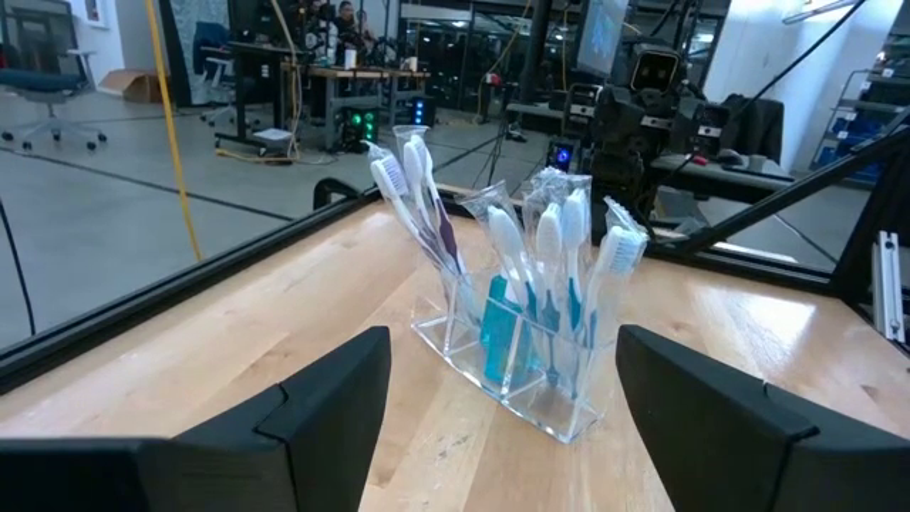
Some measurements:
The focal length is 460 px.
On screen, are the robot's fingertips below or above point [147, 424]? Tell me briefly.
In the 2D image, the robot's fingertips are above point [147, 424].
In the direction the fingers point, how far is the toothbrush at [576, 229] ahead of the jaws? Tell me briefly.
7.2 in ahead.
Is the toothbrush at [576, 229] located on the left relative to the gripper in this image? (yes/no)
No
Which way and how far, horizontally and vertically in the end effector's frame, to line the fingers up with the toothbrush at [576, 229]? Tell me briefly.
Shift 2.5 in to the right and 1.0 in down.
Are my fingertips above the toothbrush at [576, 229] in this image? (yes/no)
No.
